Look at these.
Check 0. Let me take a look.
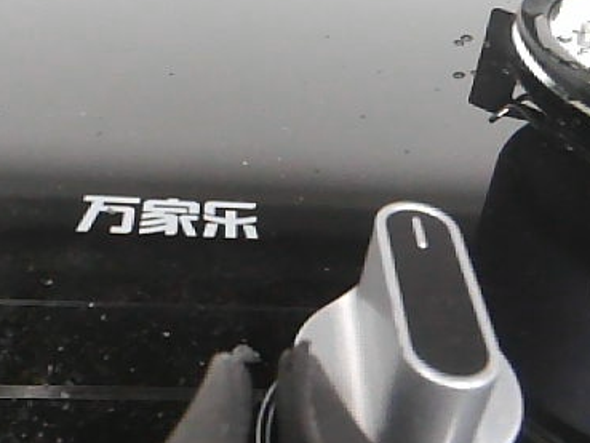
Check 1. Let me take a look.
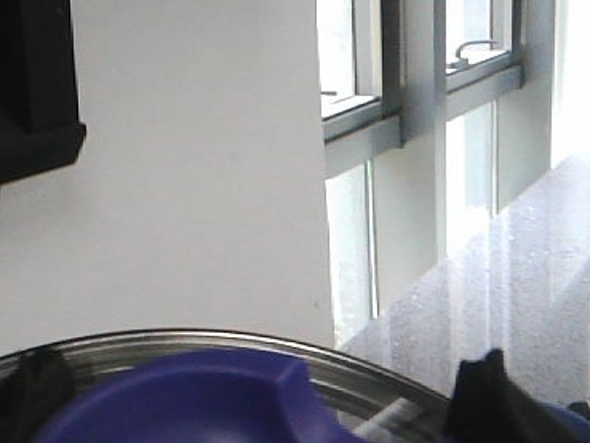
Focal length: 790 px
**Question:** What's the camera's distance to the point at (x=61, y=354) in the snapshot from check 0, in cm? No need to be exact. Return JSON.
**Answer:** {"answer_cm": 17}

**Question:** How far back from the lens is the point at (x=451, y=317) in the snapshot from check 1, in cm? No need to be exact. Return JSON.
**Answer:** {"answer_cm": 95}

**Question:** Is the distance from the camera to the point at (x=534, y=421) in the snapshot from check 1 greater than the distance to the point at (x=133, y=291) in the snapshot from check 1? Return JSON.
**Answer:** {"answer": false}

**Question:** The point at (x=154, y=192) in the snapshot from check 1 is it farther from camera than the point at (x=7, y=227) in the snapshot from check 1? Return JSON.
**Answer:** {"answer": true}

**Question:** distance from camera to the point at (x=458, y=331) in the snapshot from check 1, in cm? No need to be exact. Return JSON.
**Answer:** {"answer_cm": 91}

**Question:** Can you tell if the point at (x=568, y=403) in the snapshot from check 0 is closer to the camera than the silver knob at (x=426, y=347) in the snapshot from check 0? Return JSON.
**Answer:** {"answer": false}

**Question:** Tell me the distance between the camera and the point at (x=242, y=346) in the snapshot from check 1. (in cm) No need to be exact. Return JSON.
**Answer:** {"answer_cm": 19}

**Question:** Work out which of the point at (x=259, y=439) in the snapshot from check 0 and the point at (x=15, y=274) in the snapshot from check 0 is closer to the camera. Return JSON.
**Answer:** {"answer": "point at (x=259, y=439) in the snapshot from check 0"}

